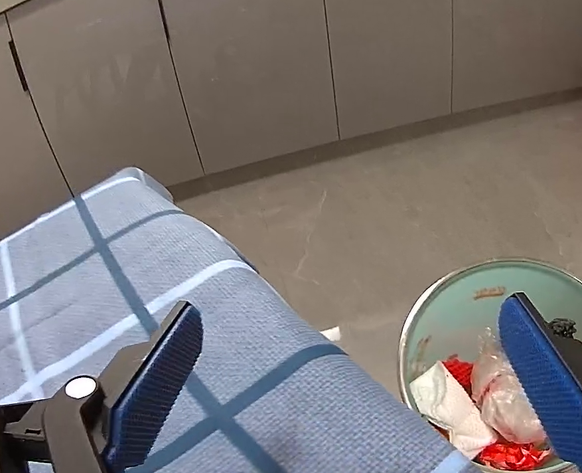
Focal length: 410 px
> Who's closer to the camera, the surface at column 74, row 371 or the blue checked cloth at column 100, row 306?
The surface at column 74, row 371.
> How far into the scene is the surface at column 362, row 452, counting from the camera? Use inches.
That's 7.2 inches.
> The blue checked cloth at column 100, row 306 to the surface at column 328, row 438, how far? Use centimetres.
Around 19.6 centimetres.
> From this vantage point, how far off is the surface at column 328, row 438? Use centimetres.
I'd say 19.2 centimetres.
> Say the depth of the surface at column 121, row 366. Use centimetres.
Approximately 8.4 centimetres.
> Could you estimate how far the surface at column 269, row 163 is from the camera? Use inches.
I'd estimate 48.6 inches.
